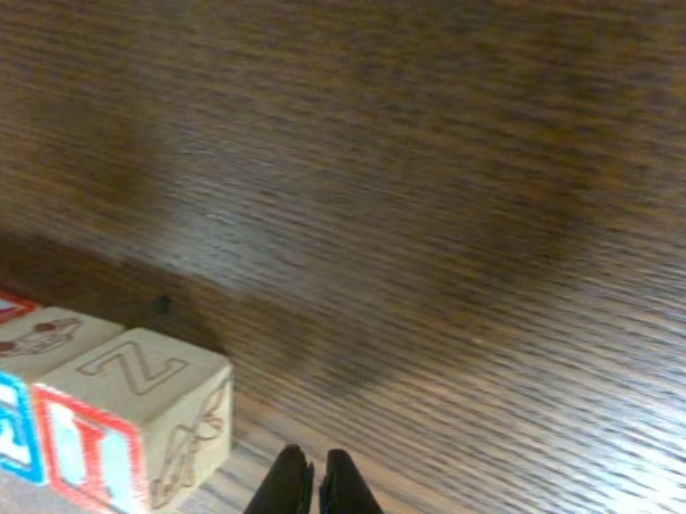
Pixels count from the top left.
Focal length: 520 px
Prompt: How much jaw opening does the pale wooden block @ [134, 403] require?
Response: 4.3 centimetres

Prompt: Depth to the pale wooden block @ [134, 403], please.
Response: 10.2 centimetres

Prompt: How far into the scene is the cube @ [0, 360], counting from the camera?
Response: 11.5 centimetres

